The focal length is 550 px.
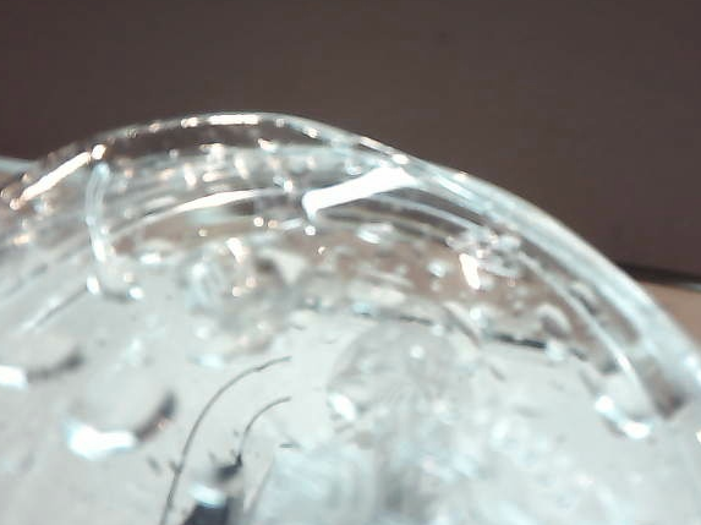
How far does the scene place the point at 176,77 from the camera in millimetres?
501

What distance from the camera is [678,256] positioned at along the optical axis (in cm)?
49.6

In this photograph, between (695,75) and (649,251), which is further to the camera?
(649,251)

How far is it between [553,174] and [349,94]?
0.189m

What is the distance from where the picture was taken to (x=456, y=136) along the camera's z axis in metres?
0.477

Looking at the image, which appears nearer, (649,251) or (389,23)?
(389,23)

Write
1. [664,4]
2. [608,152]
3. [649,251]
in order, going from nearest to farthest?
1. [664,4]
2. [608,152]
3. [649,251]

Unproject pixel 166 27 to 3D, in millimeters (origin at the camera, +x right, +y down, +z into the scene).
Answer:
(-154, -198, 478)

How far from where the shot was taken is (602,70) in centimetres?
42.5

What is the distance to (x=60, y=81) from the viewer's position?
525mm

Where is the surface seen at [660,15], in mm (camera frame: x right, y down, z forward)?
(224, -179, 397)

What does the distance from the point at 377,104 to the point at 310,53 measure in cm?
6.9

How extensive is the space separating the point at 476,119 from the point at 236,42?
211 mm

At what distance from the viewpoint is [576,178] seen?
47.5 centimetres

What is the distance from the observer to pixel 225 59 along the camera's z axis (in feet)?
1.583

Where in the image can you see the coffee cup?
(338, 340)

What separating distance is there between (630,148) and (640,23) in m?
0.097

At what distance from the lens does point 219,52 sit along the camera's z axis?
1.575ft
